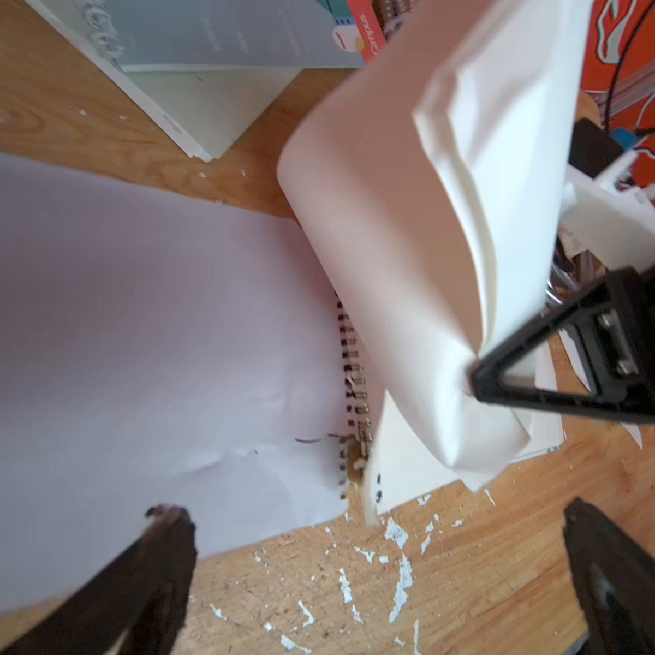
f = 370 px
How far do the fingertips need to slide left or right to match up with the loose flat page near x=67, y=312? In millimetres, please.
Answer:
left by 148
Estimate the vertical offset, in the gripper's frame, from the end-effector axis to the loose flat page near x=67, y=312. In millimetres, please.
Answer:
up by 9
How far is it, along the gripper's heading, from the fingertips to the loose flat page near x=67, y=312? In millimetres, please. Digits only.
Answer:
101
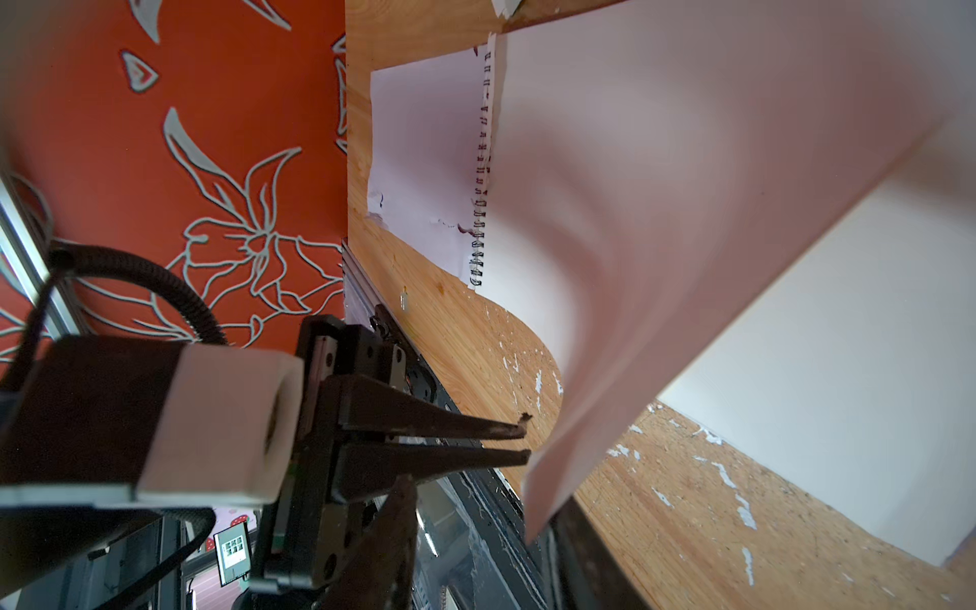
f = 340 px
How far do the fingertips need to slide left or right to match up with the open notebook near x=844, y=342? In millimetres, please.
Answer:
right by 145
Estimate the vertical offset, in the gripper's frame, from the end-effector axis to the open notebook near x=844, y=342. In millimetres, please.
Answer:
up by 12
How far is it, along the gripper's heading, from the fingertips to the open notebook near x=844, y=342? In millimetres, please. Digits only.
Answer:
53
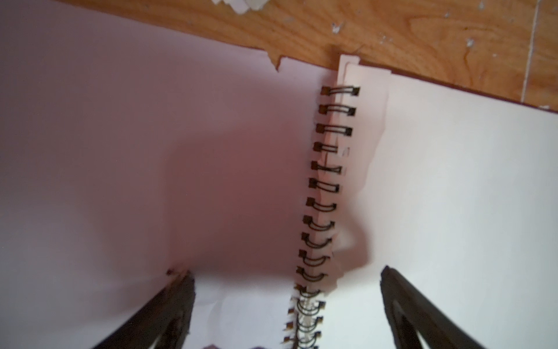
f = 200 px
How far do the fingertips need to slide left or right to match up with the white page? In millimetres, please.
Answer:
left by 67
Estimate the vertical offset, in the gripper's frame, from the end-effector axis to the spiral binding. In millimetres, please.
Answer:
up by 45
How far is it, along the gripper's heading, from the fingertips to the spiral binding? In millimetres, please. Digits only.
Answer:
23
